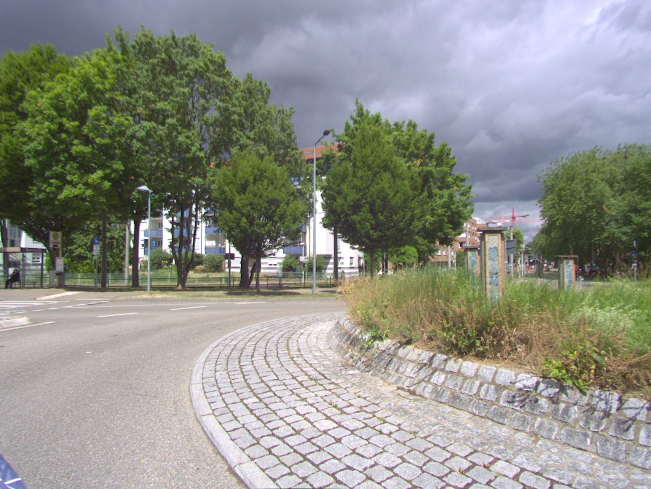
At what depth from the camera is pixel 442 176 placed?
1296 inches

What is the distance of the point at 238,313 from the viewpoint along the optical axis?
12.9 metres

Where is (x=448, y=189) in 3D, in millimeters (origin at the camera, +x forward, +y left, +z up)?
(34314, -10146, 4394)

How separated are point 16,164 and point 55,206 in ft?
14.9

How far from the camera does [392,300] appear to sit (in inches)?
231

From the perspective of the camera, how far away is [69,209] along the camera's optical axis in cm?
2055

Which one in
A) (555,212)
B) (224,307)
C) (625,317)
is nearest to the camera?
(625,317)

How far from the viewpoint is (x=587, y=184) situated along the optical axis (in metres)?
60.6

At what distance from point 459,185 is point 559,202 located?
45565 millimetres

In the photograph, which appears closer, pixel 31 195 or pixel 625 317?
pixel 625 317

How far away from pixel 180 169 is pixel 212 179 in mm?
3353

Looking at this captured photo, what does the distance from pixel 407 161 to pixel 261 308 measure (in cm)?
1799

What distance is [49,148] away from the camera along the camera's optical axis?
758 inches

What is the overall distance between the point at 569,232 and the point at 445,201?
46978 millimetres

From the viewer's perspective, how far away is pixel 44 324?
32.9ft

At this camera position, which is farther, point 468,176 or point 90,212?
point 468,176

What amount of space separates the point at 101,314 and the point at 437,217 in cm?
2124

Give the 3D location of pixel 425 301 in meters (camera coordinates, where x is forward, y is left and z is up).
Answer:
(4.91, -1.19, -0.66)

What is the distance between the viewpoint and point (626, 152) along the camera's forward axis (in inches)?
2491

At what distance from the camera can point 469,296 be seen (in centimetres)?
422

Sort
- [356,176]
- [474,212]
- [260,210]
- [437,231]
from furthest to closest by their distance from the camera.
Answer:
[474,212]
[437,231]
[356,176]
[260,210]

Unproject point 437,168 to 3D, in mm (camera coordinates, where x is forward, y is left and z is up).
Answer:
(35151, -9467, 6321)
